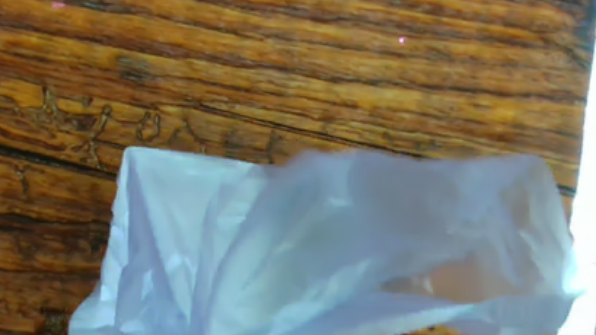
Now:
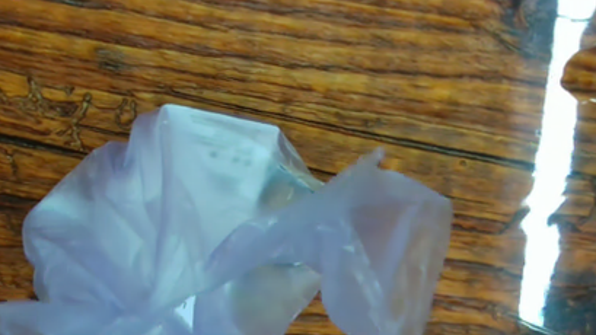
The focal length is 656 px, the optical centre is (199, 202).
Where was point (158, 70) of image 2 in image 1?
[185, 82]
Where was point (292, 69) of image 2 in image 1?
[335, 83]
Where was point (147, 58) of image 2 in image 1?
[174, 68]
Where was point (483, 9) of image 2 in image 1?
[553, 21]
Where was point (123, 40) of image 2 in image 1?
[147, 47]
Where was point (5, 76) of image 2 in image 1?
[17, 85]
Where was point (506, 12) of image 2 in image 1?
[580, 24]
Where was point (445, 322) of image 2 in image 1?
out of view
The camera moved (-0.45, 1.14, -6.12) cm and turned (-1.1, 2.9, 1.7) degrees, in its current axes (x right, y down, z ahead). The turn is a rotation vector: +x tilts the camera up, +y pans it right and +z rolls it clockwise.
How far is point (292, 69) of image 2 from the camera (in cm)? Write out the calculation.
In image 1: (335, 83)
Lens distortion: small
Corrected for the turn = (335, 83) rotated by (1.1, -2.9, -1.7) degrees = (297, 68)
Disparity in x = 297 - 292 = 5 px, too small to triangulate
Depth ≈ 60.6 cm
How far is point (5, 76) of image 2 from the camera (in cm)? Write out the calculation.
In image 1: (17, 85)
Lens distortion: small
Corrected for the turn = (17, 85) rotated by (1.1, -2.9, -1.7) degrees = (-24, 76)
Disparity in x = -24 - 5 = -29 px
Pixels from centre = -24 - 199 = -223 px
Depth = (focal length * move right - pixels from centre * move ahead) / disparity = (656 * (-0.45) - (-223) * (-6.12)) / (-29) = (-295.2 - 1364.76) / (-29) = -1659.96 / (-29) = 57.2 cm
